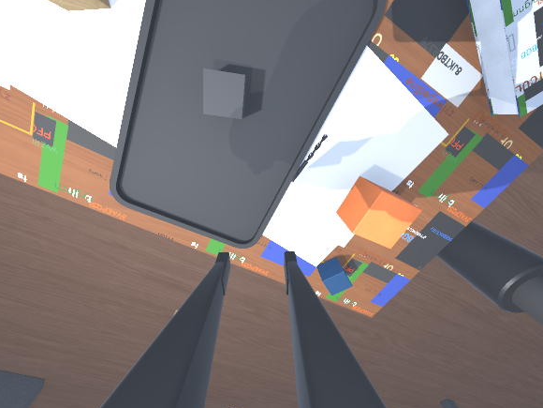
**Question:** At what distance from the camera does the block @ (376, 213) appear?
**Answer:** 20.3 centimetres

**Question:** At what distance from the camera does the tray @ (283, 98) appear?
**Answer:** 19.9 centimetres

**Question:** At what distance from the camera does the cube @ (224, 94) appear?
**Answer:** 16.7 centimetres

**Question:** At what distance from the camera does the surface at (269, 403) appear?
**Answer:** 205.9 centimetres

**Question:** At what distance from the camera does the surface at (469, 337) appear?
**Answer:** 182.0 centimetres

